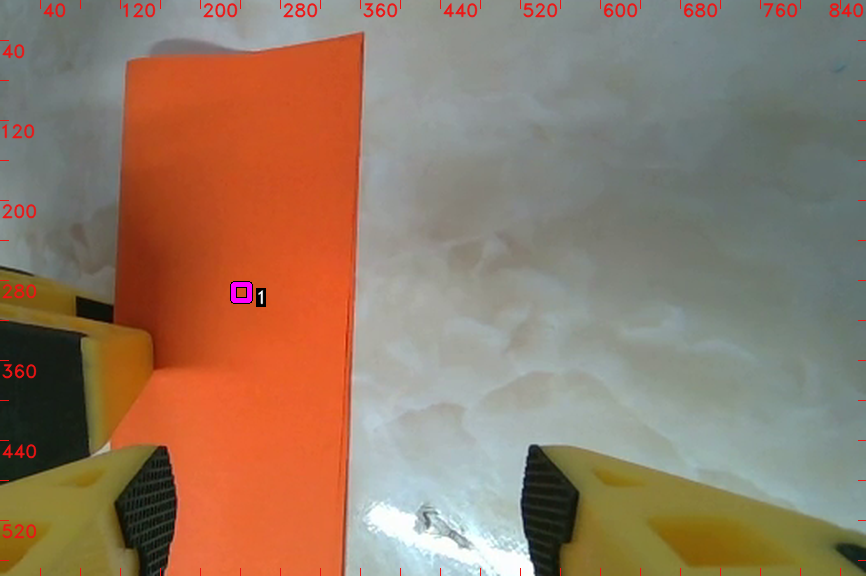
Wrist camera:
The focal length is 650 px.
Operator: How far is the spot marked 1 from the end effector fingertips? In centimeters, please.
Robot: 11.6
